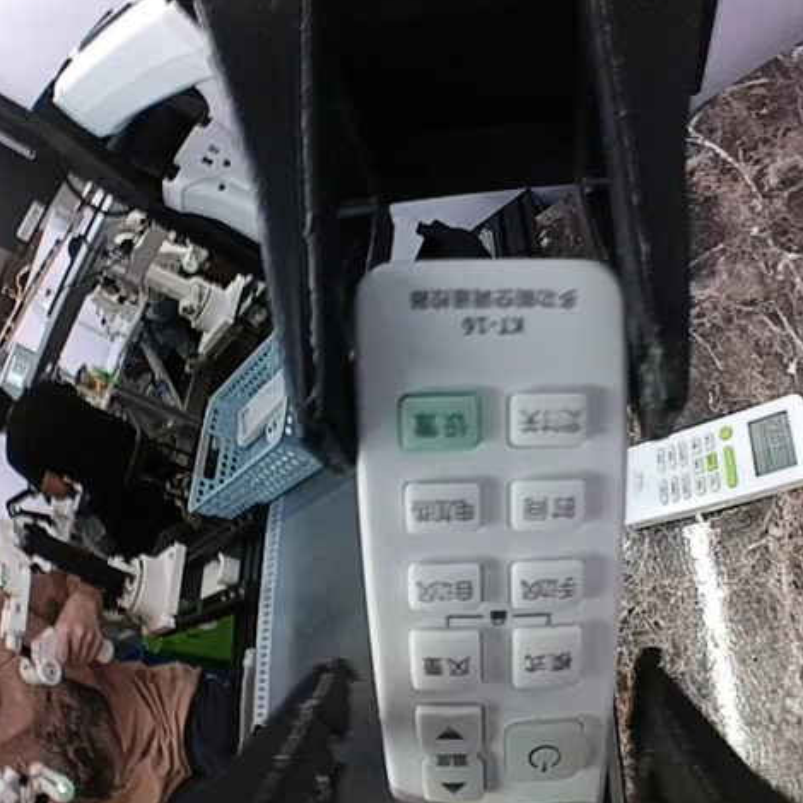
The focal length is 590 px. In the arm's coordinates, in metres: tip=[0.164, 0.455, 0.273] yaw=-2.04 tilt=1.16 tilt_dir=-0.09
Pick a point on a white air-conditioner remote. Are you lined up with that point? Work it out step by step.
White air-conditioner remote: at (491, 361)
Spot straight below the gripper: (489, 694)
Error right in the picture: about 0.032 m
Error up in the picture: about 0.036 m
Picture right, in the arm's axes = (cos(yaw), sin(yaw)) = (cos(-2.04), sin(-2.04)) = (-0.452, -0.892)
Picture up, in the arm's axes = (-sin(yaw), cos(yaw)) = (0.892, -0.452)
Move = error right * picture right + error up * picture up = 0.032 * (-0.452, -0.892) + 0.036 * (0.892, -0.452) = (0.018, -0.045) m
New position = tip + move = (0.164, 0.455) + (0.018, -0.045) = (0.182, 0.410) m
Distance to move = sqrt(0.018^2 + (-0.045)^2) = 0.048 m
Lined up (within 0.02 m)? 0.048 >= 0.02, so no
